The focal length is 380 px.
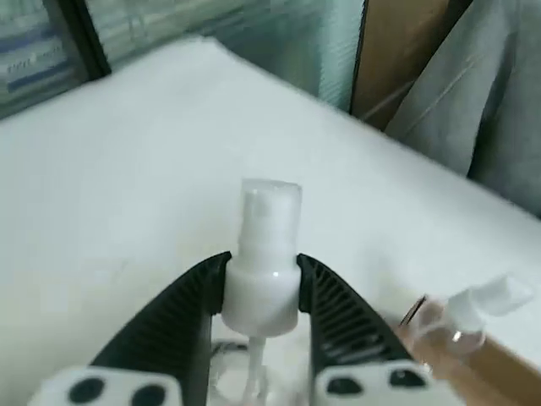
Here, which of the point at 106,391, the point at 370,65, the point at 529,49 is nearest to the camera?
the point at 106,391

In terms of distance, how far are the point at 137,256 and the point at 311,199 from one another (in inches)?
7.32

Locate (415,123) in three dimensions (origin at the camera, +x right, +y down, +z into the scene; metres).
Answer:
(0.168, -0.098, 0.466)

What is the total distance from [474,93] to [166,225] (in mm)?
339

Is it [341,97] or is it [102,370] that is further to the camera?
[341,97]

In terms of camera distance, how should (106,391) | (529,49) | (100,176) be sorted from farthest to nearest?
(100,176)
(529,49)
(106,391)

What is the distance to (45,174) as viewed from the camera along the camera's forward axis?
0.44 m

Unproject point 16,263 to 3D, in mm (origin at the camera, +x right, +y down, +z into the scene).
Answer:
(-250, 58, 366)

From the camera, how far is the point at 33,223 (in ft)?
1.29

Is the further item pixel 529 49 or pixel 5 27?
pixel 5 27

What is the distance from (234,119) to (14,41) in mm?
308

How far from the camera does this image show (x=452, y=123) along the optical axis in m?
0.41

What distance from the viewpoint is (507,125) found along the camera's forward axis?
0.39m

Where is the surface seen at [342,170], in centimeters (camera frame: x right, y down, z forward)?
(7.4, -3.8, 43.5)

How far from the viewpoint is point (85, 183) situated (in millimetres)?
428

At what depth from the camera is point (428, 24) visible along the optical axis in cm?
100.9

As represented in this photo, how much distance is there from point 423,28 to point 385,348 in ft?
3.60

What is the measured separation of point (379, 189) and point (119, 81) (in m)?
0.39

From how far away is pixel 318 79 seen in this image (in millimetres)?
966

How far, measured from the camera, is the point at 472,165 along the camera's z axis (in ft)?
1.46

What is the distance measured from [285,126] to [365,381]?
1.402ft

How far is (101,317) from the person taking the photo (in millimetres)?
334

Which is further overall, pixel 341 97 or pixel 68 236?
pixel 341 97
